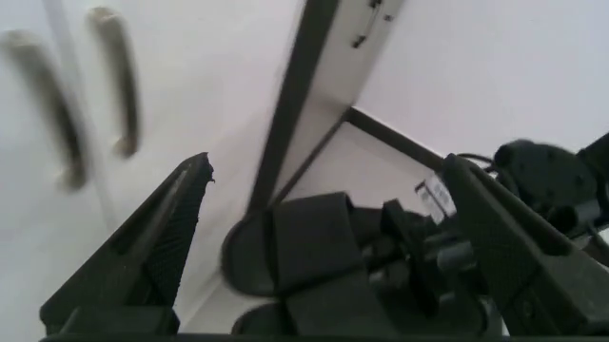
[request] Give me the depth of point (401, 163). In mm, please.
[reply] 1375 mm
[request] Where along the depth axis is point (218, 300), counting from the camera (mm)?
[reply] 695 mm
[request] If I drew a straight line from point (524, 26) to point (442, 44), how long would it be (mm)?
[reply] 251 mm
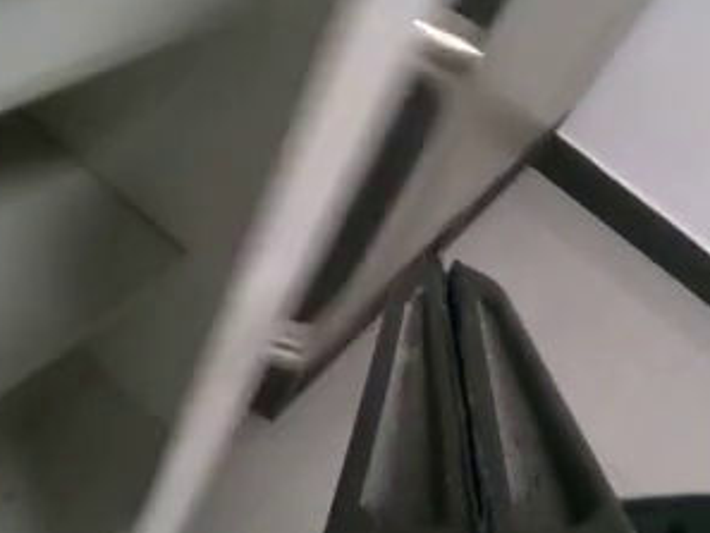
[request] Give me the depth of point (699, 340). In mm, please.
[reply] 1249 mm
[request] Where along the depth axis is point (658, 376), counting from the camera (mm)?
[reply] 1162 mm
[request] If I drew a straight line from point (699, 340) to point (672, 345), how long would it be (mm)?
[reply] 55 mm
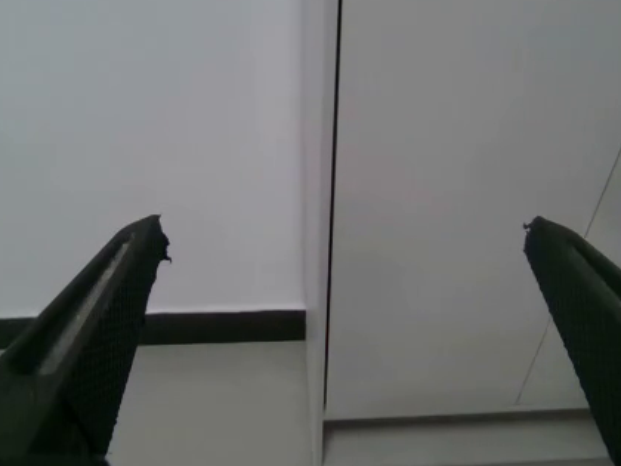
[request] Give me the depth of point (160, 457). In mm, please.
[reply] 645 mm
[request] Where along the depth axis is point (250, 429), counting from the camera (mm)?
[reply] 678 mm
[request] If I drew a straight line from point (549, 401) to point (385, 170), how long would it be (mm)?
[reply] 411 mm
